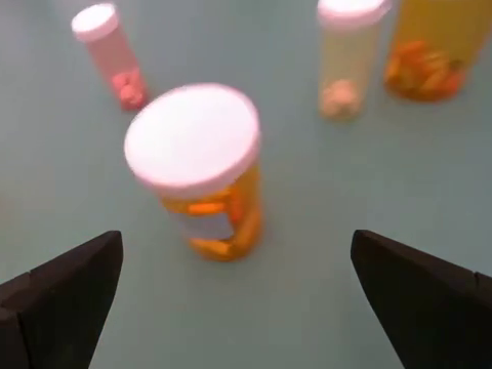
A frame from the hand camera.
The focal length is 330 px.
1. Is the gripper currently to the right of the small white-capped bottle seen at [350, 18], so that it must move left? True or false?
false
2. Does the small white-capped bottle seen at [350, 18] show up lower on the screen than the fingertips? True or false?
False.
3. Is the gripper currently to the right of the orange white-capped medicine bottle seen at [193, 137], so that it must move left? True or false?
true
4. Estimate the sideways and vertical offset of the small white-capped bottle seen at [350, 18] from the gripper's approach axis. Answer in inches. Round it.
To line the gripper up with the small white-capped bottle seen at [350, 18] in its own frame, it should move 2 inches right and 3 inches up.
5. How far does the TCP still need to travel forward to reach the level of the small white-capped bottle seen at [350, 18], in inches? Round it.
The small white-capped bottle seen at [350, 18] is 2 inches ahead.
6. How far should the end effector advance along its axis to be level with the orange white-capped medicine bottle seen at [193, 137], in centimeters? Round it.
Approximately 1 centimeter.
